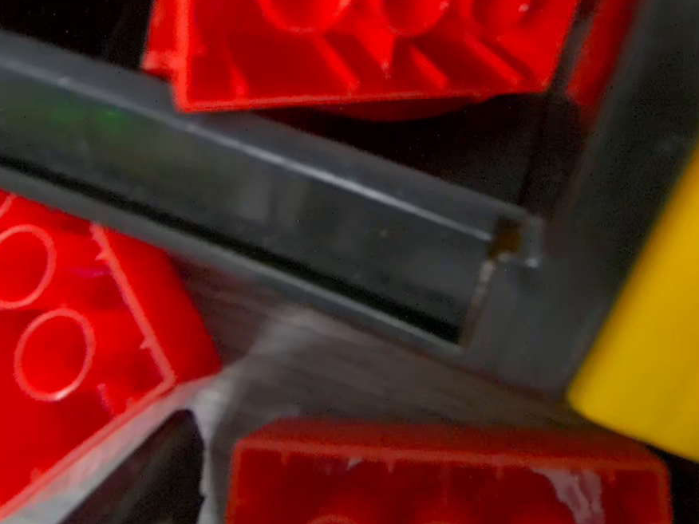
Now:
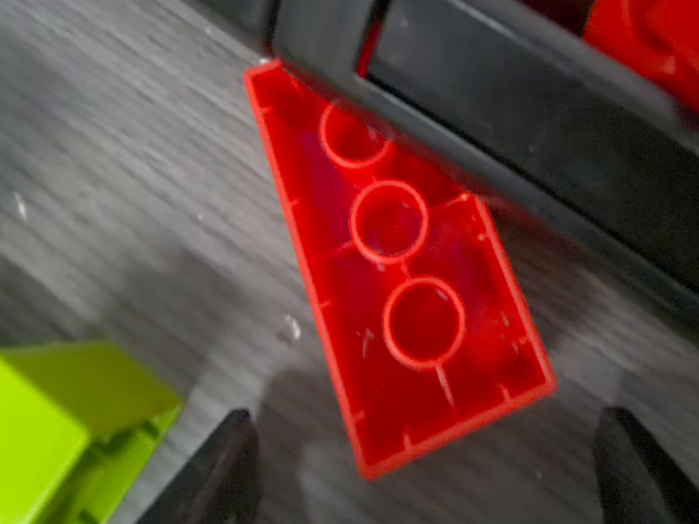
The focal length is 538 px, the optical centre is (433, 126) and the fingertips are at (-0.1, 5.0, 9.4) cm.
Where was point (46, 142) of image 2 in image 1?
out of view
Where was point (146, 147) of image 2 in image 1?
out of view
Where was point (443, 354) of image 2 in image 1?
[74, 380]
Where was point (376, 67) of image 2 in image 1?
out of view
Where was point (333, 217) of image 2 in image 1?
out of view
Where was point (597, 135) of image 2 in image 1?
[120, 138]
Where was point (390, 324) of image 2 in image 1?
[22, 365]
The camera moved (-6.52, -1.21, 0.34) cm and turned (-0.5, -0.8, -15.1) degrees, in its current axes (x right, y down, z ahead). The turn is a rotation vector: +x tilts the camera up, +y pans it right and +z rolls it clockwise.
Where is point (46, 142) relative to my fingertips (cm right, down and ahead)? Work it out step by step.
In image 1: out of view, so can't triangulate
Estimated depth ≈ 11.4 cm
Right of the camera = (x - centre x) * depth / focal length = (46 - 433) * 11.4 / 538 = -8.2 cm
Down from the camera = (y - centre y) * depth / focal length = (142 - 126) * 11.4 / 538 = 0.3 cm
From the fingertips = (right, down, depth) - fingertips = (-8.2, 0.3, 11.4) - (-0.1, 5.0, 9.4) = (-8.1, -4.7, 2.0) cm
Would closing now pinch that exact spot? no
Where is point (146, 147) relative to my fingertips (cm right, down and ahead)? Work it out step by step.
In image 1: out of view, so can't triangulate
Estimated depth ≈ 11.5 cm
Right of the camera = (x - centre x) * depth / focal length = (146 - 433) * 11.5 / 538 = -6.1 cm
Down from the camera = (y - centre y) * depth / focal length = (147 - 126) * 11.5 / 538 = 0.4 cm
From the fingertips = (right, down, depth) - fingertips = (-6.1, 0.4, 11.5) - (-0.1, 5.0, 9.4) = (-6.0, -4.6, 2.1) cm
Would closing now pinch that exact spot? no
